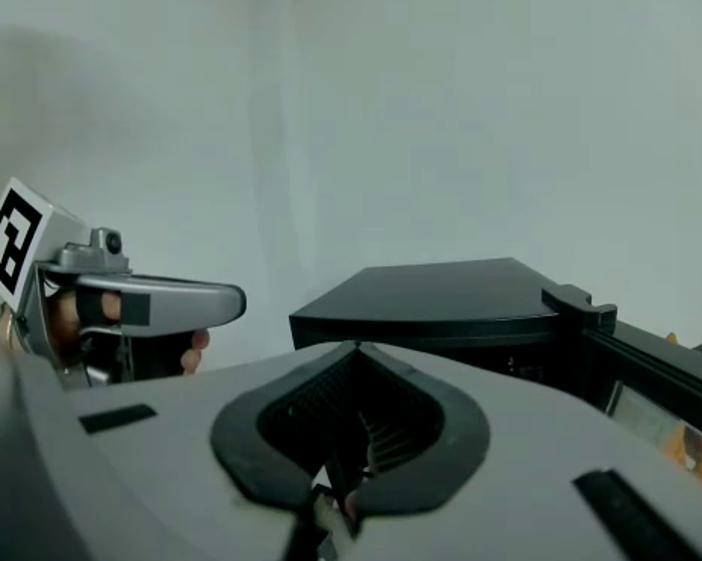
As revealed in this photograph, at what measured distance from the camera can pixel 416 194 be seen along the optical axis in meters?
0.53

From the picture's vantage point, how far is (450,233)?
20.70 inches

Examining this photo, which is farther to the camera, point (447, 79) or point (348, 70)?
point (348, 70)

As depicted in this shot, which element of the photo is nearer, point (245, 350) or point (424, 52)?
point (424, 52)

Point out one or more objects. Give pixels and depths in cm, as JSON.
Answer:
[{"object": "fridge", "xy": [436, 297], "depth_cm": 32.2}]

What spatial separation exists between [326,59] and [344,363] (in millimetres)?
801

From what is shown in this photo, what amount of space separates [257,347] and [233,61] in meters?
0.93

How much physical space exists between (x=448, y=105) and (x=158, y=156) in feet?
2.33

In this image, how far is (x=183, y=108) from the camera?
0.40m

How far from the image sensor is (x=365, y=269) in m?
0.60

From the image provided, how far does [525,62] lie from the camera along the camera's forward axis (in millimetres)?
313

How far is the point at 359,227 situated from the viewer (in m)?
0.61

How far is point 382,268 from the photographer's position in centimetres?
59.2

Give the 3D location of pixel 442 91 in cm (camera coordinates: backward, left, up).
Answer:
(-42.2, -23.1, 46.5)

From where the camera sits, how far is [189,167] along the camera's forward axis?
0.46 m

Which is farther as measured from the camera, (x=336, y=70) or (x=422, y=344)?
(x=336, y=70)

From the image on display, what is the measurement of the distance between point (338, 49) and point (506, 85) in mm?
499

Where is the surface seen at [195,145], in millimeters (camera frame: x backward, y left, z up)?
(-460, 410, 328)
